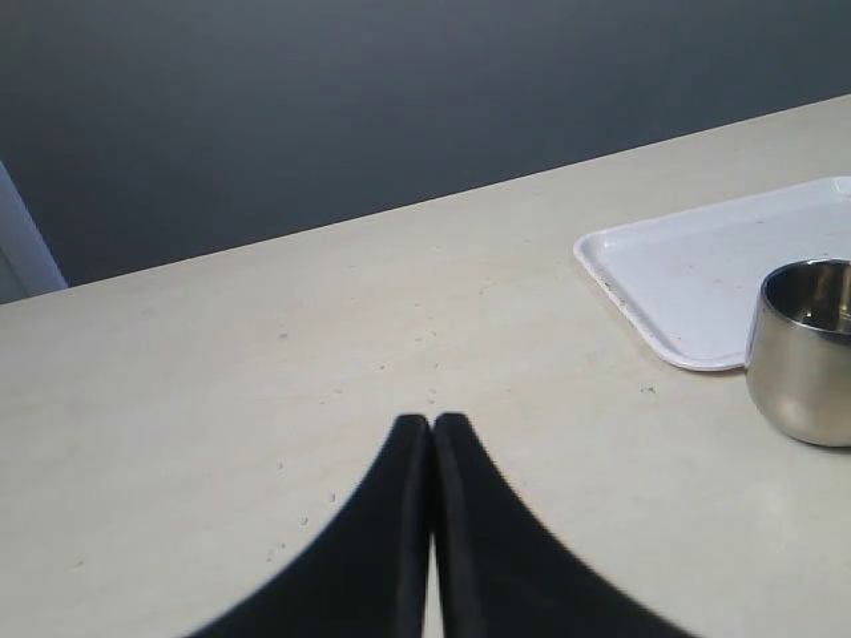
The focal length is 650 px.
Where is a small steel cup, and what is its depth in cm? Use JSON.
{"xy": [803, 348], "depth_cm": 32.4}
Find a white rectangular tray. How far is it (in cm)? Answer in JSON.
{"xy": [705, 273], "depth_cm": 50.6}
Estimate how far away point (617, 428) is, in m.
0.381
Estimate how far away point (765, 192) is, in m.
0.598
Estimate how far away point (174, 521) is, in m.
0.380
